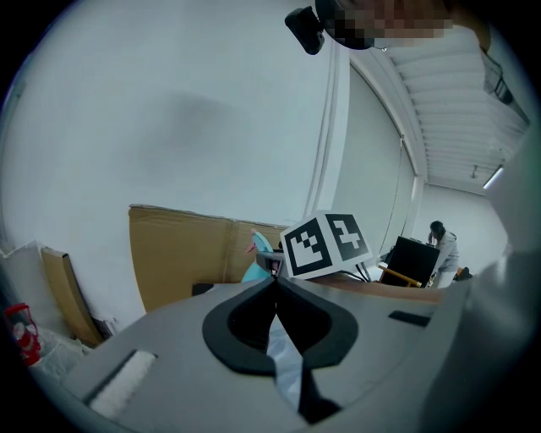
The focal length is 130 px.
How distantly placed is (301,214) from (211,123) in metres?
0.429

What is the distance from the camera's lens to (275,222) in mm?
446

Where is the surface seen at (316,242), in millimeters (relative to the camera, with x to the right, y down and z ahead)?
(47, 28, 128)

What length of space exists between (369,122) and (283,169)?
1.217 m

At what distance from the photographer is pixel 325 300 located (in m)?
0.066

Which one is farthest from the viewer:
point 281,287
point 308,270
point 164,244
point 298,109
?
point 298,109

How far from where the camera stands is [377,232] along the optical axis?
1.320 metres

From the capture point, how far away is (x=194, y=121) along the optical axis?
0.884ft

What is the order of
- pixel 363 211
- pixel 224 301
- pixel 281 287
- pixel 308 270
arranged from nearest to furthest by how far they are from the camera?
pixel 224 301, pixel 281 287, pixel 308 270, pixel 363 211

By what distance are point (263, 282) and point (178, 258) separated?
34.3cm

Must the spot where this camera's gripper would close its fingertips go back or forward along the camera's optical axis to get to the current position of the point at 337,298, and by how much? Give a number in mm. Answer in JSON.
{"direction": "back", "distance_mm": 43}

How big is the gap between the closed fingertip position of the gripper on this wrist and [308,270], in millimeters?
35

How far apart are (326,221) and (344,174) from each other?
855 millimetres

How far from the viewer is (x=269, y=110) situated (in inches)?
13.66

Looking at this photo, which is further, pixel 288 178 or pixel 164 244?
pixel 288 178

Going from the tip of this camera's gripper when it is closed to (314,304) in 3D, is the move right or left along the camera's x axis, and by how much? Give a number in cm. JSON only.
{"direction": "right", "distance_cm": 1.7}

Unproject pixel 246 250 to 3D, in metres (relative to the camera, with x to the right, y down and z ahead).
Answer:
(-0.079, 0.110, 0.385)

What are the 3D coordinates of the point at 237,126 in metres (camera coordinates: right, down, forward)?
(-0.099, -0.261, 0.322)

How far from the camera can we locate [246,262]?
390 millimetres

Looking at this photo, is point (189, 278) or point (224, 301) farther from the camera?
point (189, 278)

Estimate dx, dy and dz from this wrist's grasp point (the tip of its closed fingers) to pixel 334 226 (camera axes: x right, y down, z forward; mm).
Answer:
(59, -42, 18)

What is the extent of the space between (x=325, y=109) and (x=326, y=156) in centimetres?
22.2

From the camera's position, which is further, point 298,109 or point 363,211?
point 363,211

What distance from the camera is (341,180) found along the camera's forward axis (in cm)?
79.6

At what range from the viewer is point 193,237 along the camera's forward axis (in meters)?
0.319

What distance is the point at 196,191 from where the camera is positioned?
317 millimetres

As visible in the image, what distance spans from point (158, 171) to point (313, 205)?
0.525 m
